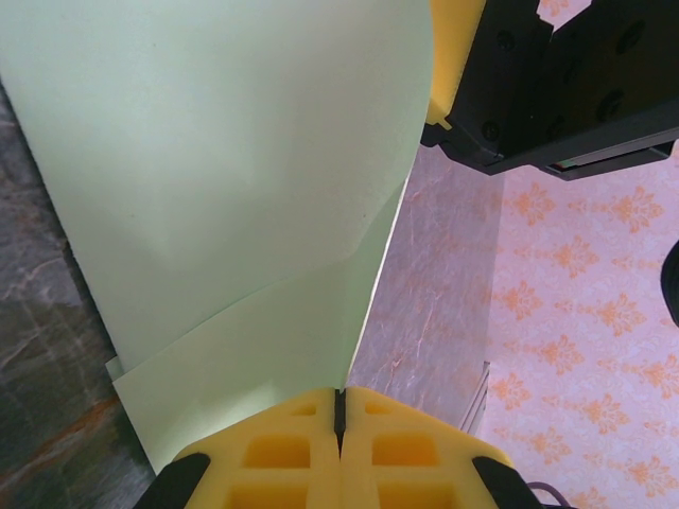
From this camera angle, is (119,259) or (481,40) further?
(481,40)

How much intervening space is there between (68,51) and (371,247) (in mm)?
63

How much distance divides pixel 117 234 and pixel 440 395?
32.5 cm

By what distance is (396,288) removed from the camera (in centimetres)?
21.4

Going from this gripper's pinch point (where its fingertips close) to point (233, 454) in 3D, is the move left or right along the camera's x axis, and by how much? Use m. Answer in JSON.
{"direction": "left", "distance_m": 0.017}

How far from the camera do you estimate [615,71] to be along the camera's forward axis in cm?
8.8

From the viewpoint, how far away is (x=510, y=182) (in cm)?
60.3

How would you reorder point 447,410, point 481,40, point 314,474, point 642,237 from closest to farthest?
point 314,474
point 481,40
point 447,410
point 642,237

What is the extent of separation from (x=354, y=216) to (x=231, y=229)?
26 millimetres

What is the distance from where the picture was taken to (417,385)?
0.908 feet

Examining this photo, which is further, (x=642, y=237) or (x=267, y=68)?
(x=642, y=237)

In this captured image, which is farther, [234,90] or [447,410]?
[447,410]

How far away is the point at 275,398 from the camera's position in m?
0.097

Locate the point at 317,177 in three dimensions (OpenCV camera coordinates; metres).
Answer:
(-0.003, -0.016, 0.087)

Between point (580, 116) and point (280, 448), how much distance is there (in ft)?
0.312

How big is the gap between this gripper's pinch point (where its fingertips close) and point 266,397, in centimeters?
1.7

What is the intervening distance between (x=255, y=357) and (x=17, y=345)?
0.141 ft

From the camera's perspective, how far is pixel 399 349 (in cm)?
23.2

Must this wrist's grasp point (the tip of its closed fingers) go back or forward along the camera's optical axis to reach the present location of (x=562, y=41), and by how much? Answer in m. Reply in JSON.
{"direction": "forward", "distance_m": 0.019}

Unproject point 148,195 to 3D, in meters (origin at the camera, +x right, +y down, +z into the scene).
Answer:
(-0.032, -0.010, 0.071)

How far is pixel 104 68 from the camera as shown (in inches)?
2.46

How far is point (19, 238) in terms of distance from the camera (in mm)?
61

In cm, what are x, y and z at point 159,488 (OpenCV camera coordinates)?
(-2.3, 3.1, 5.5)

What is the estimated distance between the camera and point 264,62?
0.077 m

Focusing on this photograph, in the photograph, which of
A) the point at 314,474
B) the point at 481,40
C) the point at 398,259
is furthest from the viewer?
the point at 398,259

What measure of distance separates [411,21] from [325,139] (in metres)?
0.032

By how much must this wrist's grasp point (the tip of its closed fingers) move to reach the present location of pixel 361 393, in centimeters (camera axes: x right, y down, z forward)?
(0.4, -0.6, -0.8)
